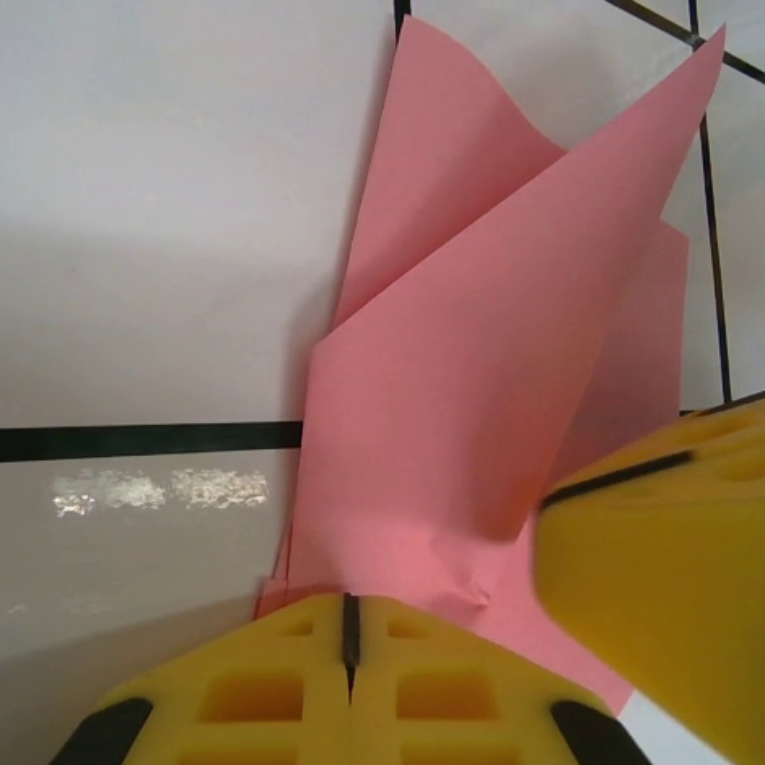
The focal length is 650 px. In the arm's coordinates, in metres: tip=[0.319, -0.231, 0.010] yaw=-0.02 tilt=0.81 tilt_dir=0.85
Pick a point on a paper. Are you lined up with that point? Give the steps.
Paper: at (502, 349)
Going straight down, the gripper lands at: (337, 623)
Error right in the image ≈ 0.034 m
Error up in the image ≈ 0.046 m
Image right, in the arm's axes = (cos(yaw), sin(yaw)) = (cos(-0.02), sin(-0.02)) = (1.000, -0.020)
Image up, in the arm's axes = (-sin(yaw), cos(yaw)) = (0.020, 1.000)
Move = error right · image right + error up · image up = 0.034 · (1.000, -0.020) + 0.046 · (0.020, 1.000) = (0.035, 0.045) m
New position = tip + move = (0.319, -0.231) + (0.035, 0.045) = (0.354, -0.186) m
Length of the move = √(0.035² + 0.045²) = 0.057 m
Lined up (within 0.02 m)? 0.057 ≥ 0.02, so no
